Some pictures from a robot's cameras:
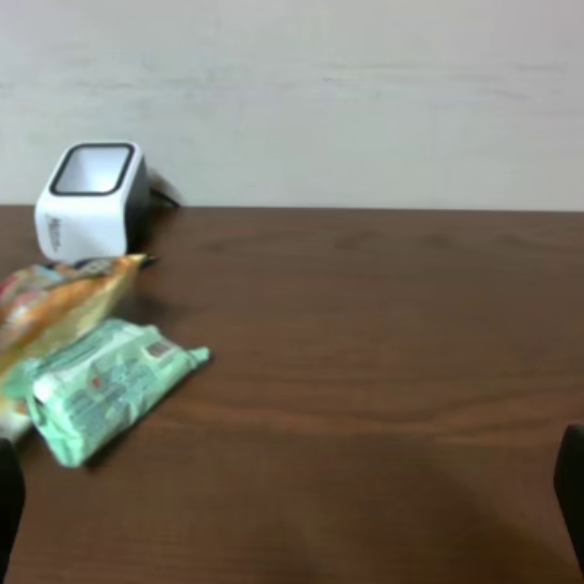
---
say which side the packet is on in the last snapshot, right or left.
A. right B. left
B

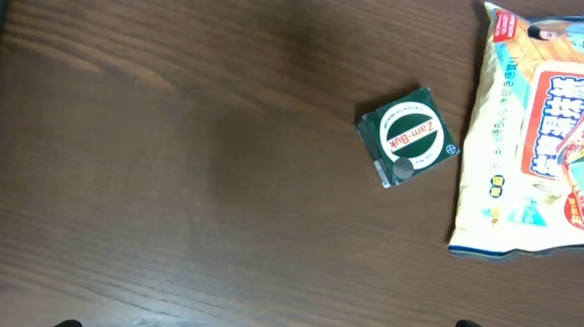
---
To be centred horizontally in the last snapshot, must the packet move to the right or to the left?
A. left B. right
A

